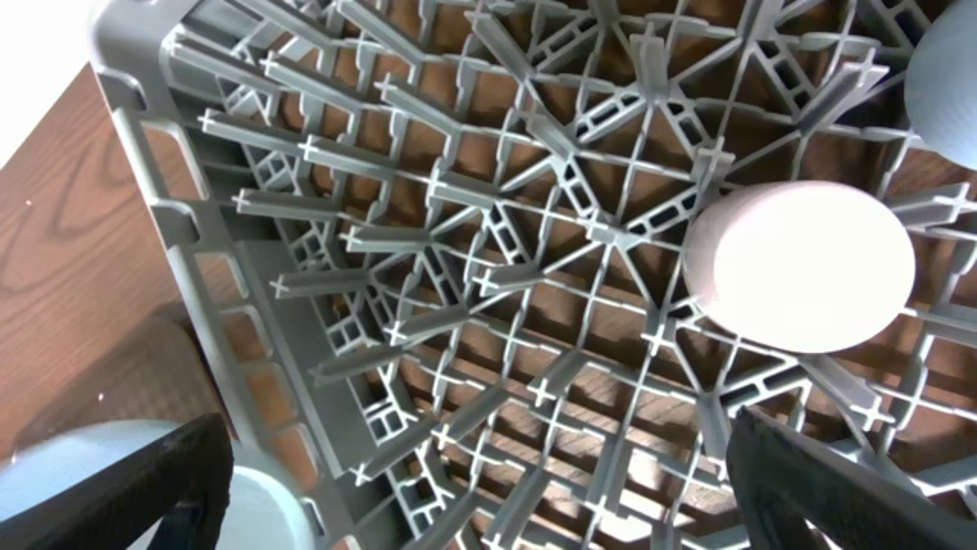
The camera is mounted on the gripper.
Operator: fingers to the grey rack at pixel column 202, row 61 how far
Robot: 14.4in.
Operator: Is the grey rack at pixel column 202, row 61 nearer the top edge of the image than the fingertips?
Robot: Yes.
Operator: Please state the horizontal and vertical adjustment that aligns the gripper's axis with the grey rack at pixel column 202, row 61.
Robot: Left: 7.8in, then up: 2.5in.
